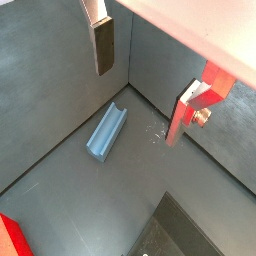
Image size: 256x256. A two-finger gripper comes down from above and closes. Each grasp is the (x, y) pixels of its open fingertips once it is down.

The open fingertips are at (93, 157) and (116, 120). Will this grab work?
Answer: No

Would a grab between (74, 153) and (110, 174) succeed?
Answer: No

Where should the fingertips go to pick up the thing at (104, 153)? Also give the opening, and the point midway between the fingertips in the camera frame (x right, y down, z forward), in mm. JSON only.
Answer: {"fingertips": [[94, 120], [124, 145]], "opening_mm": 85, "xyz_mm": [-35, 6, 340]}

